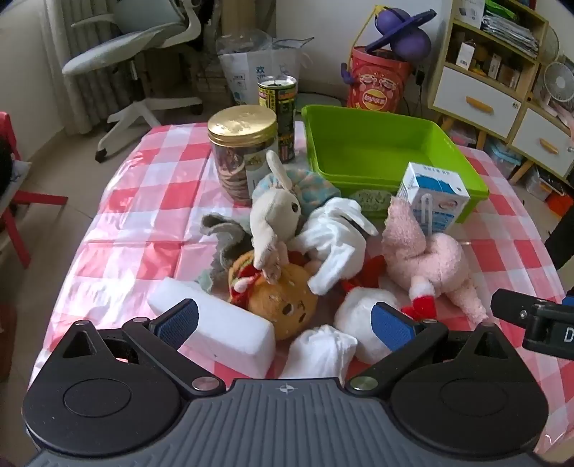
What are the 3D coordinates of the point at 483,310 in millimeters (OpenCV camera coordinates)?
(223, 76, 236)

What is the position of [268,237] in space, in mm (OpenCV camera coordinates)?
(-12, -4, 185)

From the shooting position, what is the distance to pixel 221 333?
0.573 ft

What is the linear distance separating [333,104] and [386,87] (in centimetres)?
34.4

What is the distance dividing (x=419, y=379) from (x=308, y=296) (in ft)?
0.510

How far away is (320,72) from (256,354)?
1.400 metres

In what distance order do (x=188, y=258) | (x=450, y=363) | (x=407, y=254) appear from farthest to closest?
1. (x=188, y=258)
2. (x=407, y=254)
3. (x=450, y=363)

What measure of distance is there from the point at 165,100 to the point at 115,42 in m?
0.437

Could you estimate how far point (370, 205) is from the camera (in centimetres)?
30.7

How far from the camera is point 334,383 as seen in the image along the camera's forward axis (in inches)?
2.42

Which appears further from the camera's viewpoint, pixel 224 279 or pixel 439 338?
pixel 224 279

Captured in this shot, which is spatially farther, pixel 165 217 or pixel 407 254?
pixel 165 217

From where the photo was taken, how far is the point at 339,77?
3.804 feet

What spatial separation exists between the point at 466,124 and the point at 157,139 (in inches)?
47.09

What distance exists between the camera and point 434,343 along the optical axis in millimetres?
76

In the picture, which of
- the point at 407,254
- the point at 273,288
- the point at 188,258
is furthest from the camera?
the point at 188,258

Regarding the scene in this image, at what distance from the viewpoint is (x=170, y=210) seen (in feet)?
1.138

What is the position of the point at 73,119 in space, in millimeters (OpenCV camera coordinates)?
(-1194, -691, 1016)

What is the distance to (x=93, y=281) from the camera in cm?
27.6

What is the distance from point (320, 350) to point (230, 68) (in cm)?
113.7

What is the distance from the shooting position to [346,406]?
0.052 metres

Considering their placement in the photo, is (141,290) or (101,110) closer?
(141,290)

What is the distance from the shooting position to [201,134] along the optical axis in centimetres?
46.3
